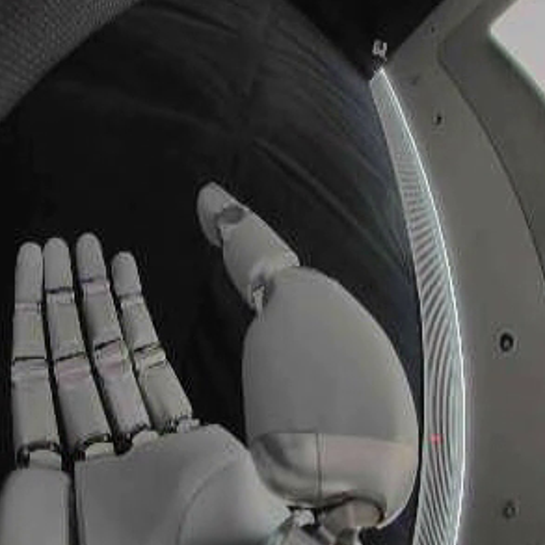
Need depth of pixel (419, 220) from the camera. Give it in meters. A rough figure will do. About 1.74 m.
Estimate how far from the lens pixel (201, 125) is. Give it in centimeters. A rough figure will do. About 69 cm.
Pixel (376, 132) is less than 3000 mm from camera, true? Yes.
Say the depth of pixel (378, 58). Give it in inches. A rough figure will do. About 101 in.
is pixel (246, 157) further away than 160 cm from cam No.
